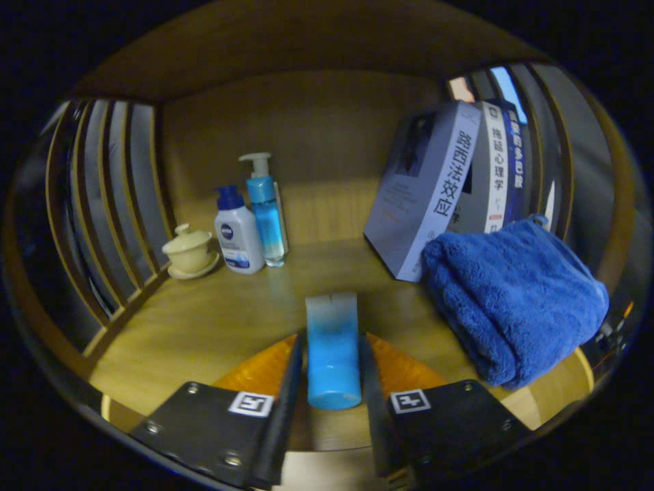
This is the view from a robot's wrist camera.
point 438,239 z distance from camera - 20 centimetres
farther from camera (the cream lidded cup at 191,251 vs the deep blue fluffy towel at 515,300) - the cream lidded cup
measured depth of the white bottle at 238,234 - 27 centimetres
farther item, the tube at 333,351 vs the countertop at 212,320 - the countertop
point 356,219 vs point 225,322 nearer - point 225,322
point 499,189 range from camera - 19 centimetres
